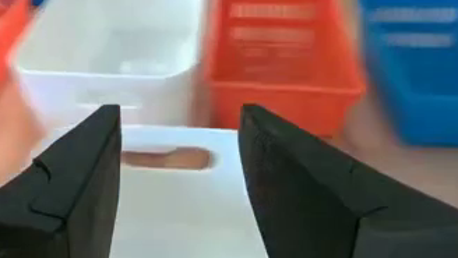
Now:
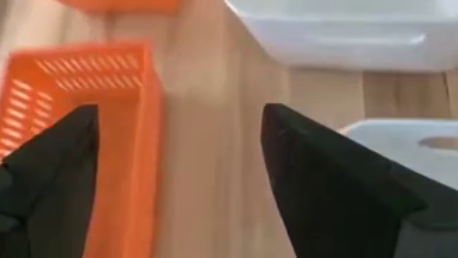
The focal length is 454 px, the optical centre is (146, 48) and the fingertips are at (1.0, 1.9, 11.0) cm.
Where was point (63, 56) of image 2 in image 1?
out of view
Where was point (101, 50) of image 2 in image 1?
out of view
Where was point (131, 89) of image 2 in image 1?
out of view
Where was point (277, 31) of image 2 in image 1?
[50, 92]
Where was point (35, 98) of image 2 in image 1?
out of view
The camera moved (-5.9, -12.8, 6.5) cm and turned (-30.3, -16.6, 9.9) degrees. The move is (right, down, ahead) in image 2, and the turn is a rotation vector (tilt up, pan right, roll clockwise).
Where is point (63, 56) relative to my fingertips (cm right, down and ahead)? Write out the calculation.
Same point in image 1: out of view, so can't triangulate
Depth ≈ 30.9 cm
Right of the camera = (x − centre x) × depth / focal length = (63 − 146) × 30.9 / 454 = -5.6 cm
Down from the camera = (y − centre y) × depth / focal length = (56 − 48) × 30.9 / 454 = 0.5 cm
From the fingertips = (right, down, depth) − fingertips = (-5.6, 0.5, 30.9) − (1.0, 1.9, 11.0) = (-6.6, -1.4, 19.9) cm
Is that point where the fingertips would close? no
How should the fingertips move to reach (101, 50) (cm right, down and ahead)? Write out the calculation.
Same point in image 1: out of view, so can't triangulate
Depth ≈ 29.4 cm
Right of the camera = (x − centre x) × depth / focal length = (101 − 146) × 29.4 / 454 = -2.9 cm
Down from the camera = (y − centre y) × depth / focal length = (50 − 48) × 29.4 / 454 = 0.1 cm
From the fingertips = (right, down, depth) − fingertips = (-2.9, 0.1, 29.4) − (1.0, 1.9, 11.0) = (-3.9, -1.8, 18.4) cm
Is that point where the fingertips would close? no
